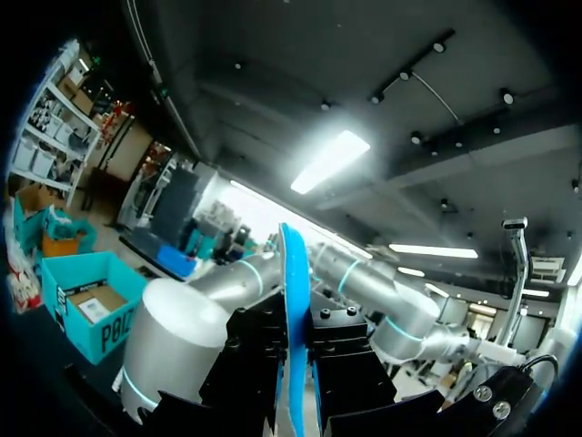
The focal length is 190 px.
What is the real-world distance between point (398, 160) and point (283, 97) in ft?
5.823

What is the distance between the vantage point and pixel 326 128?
2.407 m

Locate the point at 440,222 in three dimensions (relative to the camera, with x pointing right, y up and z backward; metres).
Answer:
(2.552, 0.015, -2.694)

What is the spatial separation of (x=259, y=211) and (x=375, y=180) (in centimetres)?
291.0

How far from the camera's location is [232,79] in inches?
82.69

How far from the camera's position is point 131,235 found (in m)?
1.302

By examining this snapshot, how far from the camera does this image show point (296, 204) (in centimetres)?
462.0

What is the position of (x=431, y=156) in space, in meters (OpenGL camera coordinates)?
(1.549, 0.768, -1.698)

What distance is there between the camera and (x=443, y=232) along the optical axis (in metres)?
2.710

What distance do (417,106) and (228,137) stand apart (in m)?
3.631

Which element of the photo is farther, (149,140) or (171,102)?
(149,140)

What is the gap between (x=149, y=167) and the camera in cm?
328.1

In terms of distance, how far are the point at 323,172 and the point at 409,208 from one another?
1.544 meters

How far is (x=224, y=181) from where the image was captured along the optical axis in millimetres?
4590

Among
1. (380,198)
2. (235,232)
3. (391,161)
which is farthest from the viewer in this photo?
(235,232)

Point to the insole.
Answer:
[293,337]

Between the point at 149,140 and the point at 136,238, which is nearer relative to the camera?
the point at 136,238

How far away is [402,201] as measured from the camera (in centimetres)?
266.6
